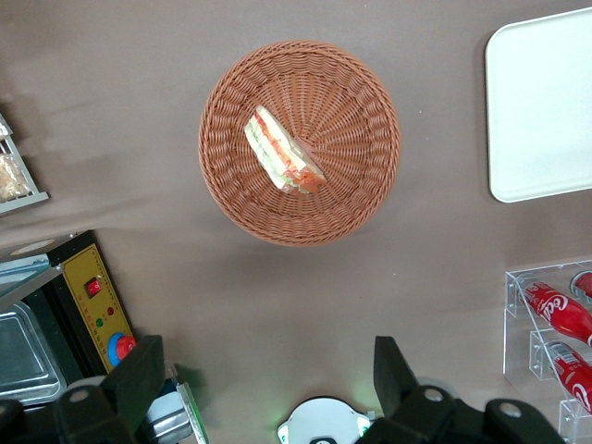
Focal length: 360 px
Input: So how far away from us is the sandwich @ <282, 155> in this picture, in cm?
Output: 46.9
Input: Is the round wicker basket @ <351, 195> nearer than 100cm to the camera or not? True or false?
Output: True.
Input: Is the distance from the camera to the surface at <429, 422> smaller than the distance from the camera to the surface at <174, 63>? True or false?
Output: True.
